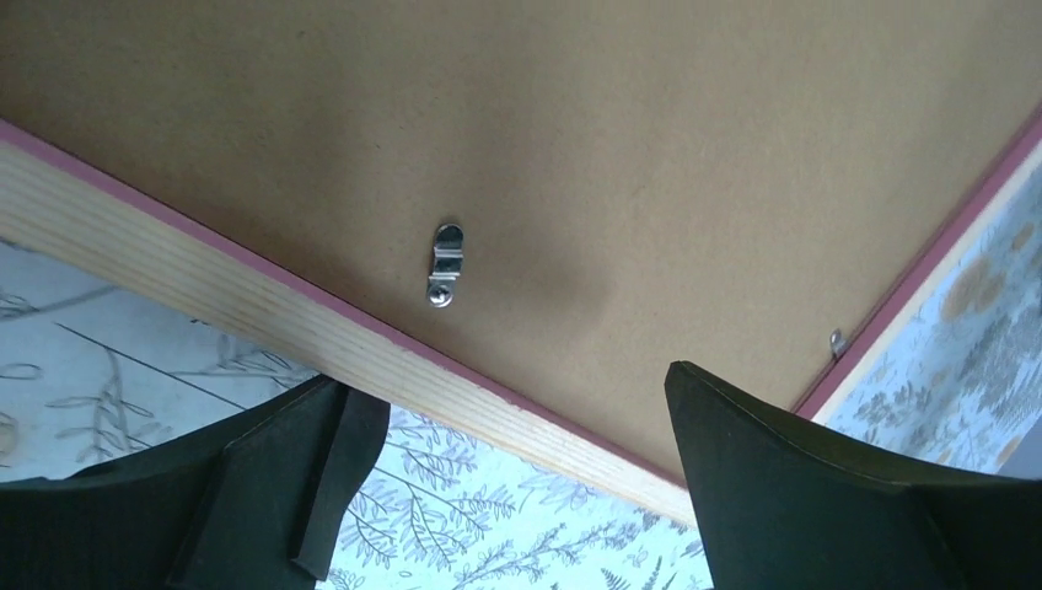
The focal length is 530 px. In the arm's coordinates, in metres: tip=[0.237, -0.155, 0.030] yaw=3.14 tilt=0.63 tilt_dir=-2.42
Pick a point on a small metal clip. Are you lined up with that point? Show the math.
Small metal clip: pixel (446, 264)
Where the gripper would land if it went straight down: (490, 339)
Gap right in the picture ≈ -0.012 m
Gap up in the picture ≈ 0.028 m
Picture right, in the arm's axes = (cos(yaw), sin(yaw)) = (cos(3.14), sin(3.14)) = (-1.000, 0.002)
Picture up, in the arm's axes = (-sin(yaw), cos(yaw)) = (-0.002, -1.000)
Move = gap right × picture right + gap up × picture up = -0.012 × (-1.000, 0.002) + 0.028 × (-0.002, -1.000) = (0.012, -0.028) m
Target = tip + move = (0.237, -0.155) + (0.012, -0.028) = (0.249, -0.183) m
Length of the move = √(0.012² + (-0.028)²) = 0.030 m
Lined up (within 0.02 m)? 0.030 ≥ 0.02, so no
